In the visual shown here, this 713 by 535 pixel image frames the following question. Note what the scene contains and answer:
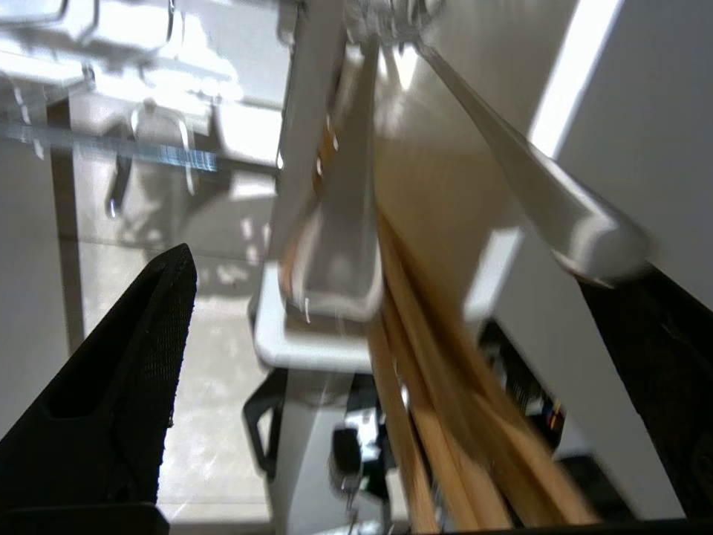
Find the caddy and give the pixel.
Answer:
(310, 338)

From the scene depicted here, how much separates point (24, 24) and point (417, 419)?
1.736 ft

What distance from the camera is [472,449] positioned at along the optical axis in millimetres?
134

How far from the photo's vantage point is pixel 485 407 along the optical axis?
5.58 inches

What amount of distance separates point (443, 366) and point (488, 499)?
40 mm

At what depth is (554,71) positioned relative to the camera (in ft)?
0.437

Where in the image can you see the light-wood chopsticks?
(432, 416)

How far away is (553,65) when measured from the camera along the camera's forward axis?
13.4 centimetres

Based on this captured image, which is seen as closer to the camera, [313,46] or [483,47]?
[313,46]

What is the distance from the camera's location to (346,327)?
0.170 metres

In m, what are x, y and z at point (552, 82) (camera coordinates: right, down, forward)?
(0.054, -0.052, 0.134)

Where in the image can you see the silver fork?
[552,212]

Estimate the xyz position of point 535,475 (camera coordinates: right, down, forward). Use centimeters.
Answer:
(4.7, 5.5, 12.7)

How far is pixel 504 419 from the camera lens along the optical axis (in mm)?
139

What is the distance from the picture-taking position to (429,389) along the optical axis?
148 mm

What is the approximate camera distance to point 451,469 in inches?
5.25

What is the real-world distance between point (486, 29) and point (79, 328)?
0.814 meters
